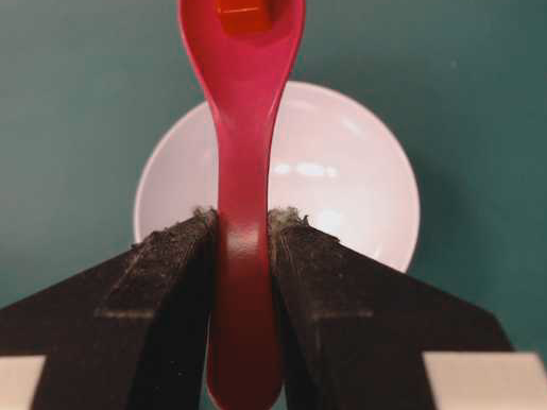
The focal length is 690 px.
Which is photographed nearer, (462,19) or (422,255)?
(422,255)

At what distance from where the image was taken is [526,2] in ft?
1.563

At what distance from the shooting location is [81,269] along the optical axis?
437 mm

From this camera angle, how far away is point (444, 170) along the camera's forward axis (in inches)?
17.24

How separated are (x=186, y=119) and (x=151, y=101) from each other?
0.103 metres

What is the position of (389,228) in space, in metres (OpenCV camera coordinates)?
(0.064, 0.013, 0.384)

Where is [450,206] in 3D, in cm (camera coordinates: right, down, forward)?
(10.9, 0.1, 42.9)

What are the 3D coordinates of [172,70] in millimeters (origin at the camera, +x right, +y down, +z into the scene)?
(-71, -95, 485)

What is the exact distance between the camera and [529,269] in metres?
0.410

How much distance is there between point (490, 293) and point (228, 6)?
297 millimetres

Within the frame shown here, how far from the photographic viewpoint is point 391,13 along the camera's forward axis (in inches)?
19.05

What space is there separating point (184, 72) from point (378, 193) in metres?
0.172

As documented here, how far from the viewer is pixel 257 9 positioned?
0.161 metres

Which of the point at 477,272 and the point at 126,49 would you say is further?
the point at 126,49

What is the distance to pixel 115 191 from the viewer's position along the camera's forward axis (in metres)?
0.455

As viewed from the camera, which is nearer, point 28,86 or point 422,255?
point 422,255

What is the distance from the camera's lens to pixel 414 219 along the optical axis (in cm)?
36.1

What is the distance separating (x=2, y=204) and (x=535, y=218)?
1.125 feet

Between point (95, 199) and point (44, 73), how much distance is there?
11.1 centimetres

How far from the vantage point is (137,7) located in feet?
1.667

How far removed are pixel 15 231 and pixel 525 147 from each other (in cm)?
33.3
